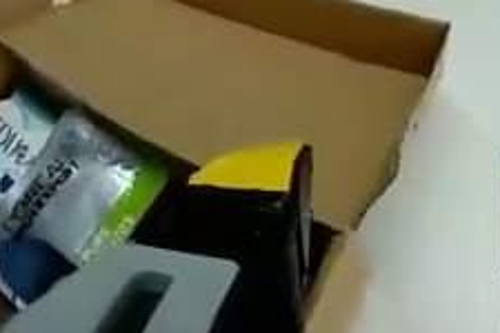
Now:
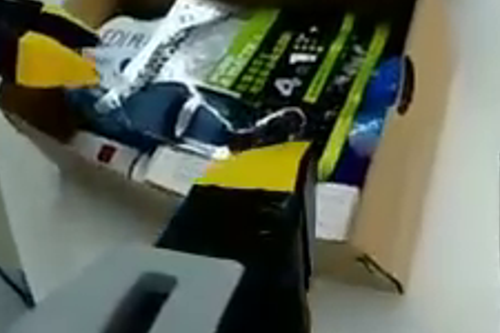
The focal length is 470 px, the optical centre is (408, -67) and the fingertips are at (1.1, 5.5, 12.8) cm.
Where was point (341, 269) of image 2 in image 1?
out of view
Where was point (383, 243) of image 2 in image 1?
out of view
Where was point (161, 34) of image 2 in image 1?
[48, 153]
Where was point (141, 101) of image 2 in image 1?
[12, 257]
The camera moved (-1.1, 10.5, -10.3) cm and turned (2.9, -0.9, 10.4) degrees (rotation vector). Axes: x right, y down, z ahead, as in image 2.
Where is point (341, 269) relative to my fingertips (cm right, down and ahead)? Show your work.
In image 1: out of view, so can't triangulate
Depth: about 17.3 cm
Right of the camera: about -3.1 cm
Down from the camera: about 15.3 cm
Offset = (right, down, depth) - fingertips = (-3.1, 15.3, 17.3) - (1.1, 5.5, 12.8) = (-4.2, 9.8, 4.5) cm
Would closing now pinch that exact spot? no
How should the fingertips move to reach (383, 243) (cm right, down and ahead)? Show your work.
In image 1: out of view, so can't triangulate
Depth: about 16.2 cm
Right of the camera: about -1.0 cm
Down from the camera: about 12.6 cm
Offset = (right, down, depth) - fingertips = (-1.0, 12.6, 16.2) - (1.1, 5.5, 12.8) = (-2.1, 7.1, 3.4) cm
Would closing now pinch that exact spot? no
